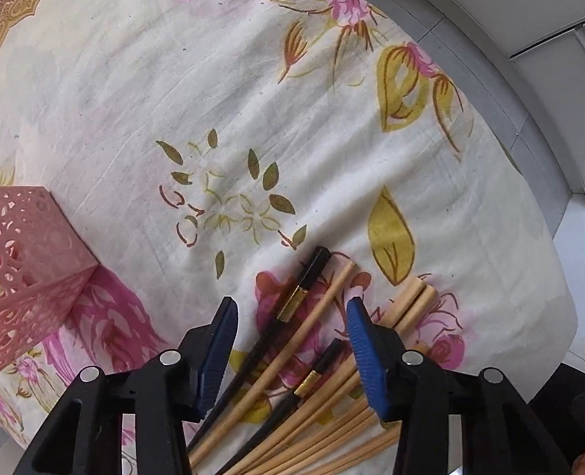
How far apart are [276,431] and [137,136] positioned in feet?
0.640

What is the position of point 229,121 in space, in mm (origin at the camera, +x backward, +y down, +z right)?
(-127, -56, -31)

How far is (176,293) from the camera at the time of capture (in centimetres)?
13.8

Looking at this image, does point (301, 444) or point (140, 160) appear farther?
point (301, 444)

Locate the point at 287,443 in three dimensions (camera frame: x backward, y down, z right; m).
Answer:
(-0.154, 0.140, -0.003)

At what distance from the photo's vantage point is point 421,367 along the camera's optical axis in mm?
69

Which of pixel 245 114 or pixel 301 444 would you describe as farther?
pixel 301 444

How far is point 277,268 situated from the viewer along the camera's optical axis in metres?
0.135

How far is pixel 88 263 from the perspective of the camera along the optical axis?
12.6 cm

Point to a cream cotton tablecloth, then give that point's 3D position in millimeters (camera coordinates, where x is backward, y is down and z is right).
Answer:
(134, 88), at (-121, -82, -87)

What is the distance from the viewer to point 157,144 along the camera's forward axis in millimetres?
127

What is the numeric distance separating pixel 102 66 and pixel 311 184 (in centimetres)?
14.6

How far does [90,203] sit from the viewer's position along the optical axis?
12.9cm

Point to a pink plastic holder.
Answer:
(7, 265)

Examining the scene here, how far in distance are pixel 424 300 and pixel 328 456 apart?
0.135m

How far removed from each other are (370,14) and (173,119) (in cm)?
12.5

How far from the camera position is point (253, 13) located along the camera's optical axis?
117 millimetres

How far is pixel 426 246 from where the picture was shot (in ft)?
0.454
